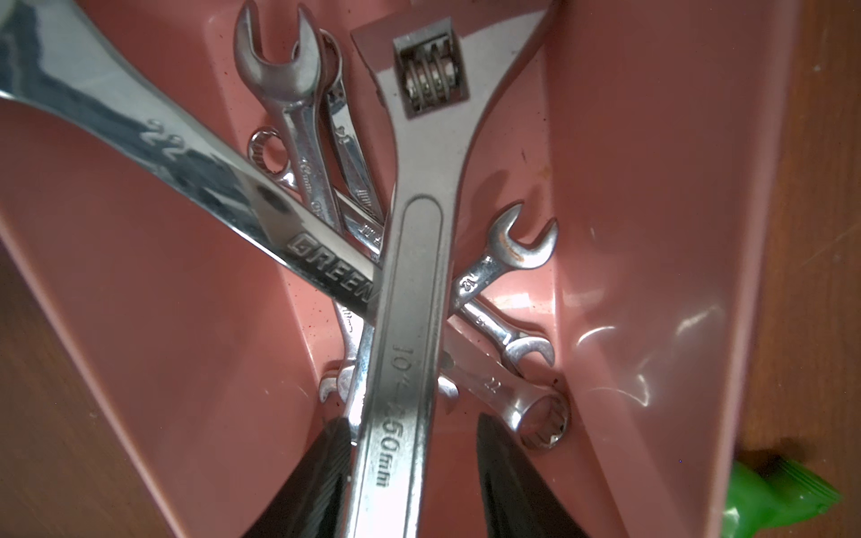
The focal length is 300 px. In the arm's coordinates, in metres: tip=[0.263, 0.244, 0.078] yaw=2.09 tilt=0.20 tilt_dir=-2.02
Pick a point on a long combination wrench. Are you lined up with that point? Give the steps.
Long combination wrench: at (177, 153)
Where the gripper would land: (435, 331)
Error right in the picture ≈ -0.061 m
Error up in the picture ≈ 0.079 m
Picture right, in the arm's axes = (cos(yaw), sin(yaw)) = (cos(2.09), sin(2.09)) = (-0.496, 0.868)
Picture up, in the arm's axes = (-sin(yaw), cos(yaw)) = (-0.868, -0.496)
Move = error right × picture right + error up × picture up = -0.061 × (-0.496, 0.868) + 0.079 × (-0.868, -0.496) = (-0.038, -0.092) m
Goal = tip + move = (0.263, 0.244) + (-0.038, -0.092) = (0.225, 0.152) m
Length of the move = √((-0.038)² + (-0.092)²) = 0.100 m
Lined up (within 0.02 m)? 0.100 ≥ 0.02, so no
